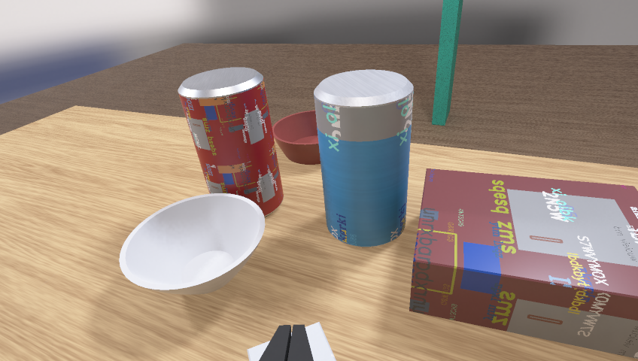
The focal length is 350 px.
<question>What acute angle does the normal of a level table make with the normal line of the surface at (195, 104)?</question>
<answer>90 deg.</answer>
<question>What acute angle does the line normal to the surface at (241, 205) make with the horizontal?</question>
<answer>29 deg.</answer>
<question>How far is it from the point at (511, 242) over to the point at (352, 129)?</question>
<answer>114 mm.</answer>
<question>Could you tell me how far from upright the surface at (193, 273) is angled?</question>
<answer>90 deg.</answer>
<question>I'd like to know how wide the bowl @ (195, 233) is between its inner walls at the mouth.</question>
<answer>91 mm.</answer>
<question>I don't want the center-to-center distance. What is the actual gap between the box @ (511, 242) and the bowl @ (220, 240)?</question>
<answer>99 mm.</answer>
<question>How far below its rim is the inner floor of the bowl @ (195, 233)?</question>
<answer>36 mm.</answer>
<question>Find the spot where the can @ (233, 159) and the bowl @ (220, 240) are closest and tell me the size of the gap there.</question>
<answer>5 mm.</answer>
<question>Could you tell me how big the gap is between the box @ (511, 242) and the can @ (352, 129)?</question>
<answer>12 mm.</answer>
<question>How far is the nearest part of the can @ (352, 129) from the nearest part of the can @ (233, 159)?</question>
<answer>48 mm.</answer>
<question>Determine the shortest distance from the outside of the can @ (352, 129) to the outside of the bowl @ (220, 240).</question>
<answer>49 mm.</answer>
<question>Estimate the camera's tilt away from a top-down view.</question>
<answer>57 deg.</answer>
